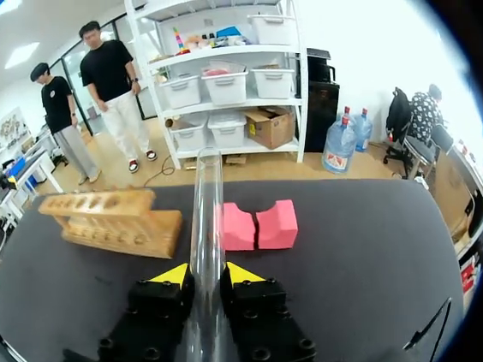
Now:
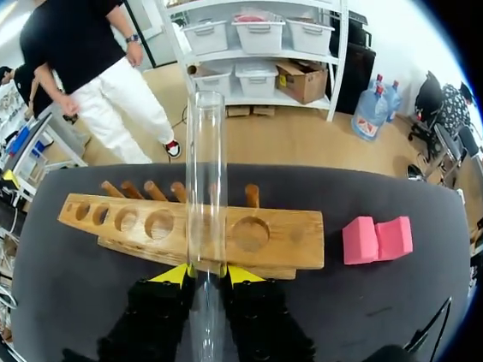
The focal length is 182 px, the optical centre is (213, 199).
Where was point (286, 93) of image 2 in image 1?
[255, 140]
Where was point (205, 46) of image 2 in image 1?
[181, 100]
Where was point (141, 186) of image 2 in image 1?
hidden
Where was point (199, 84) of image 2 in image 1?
[176, 137]
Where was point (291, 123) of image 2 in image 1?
[262, 169]
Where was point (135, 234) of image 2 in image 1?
[72, 208]
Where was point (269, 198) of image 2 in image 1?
[168, 206]
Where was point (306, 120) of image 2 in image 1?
[276, 164]
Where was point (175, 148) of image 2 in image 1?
hidden
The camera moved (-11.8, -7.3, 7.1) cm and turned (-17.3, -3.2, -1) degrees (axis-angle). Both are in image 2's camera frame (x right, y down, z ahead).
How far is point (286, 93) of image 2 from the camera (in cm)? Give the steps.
Same point in image 1: (255, 140)
Lens distortion: too large to triangulate
Depth by eye ≈ 117.5 cm
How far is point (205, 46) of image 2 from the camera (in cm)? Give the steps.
Same point in image 1: (181, 100)
Lens distortion: too large to triangulate
Depth by eye ≈ 87.4 cm
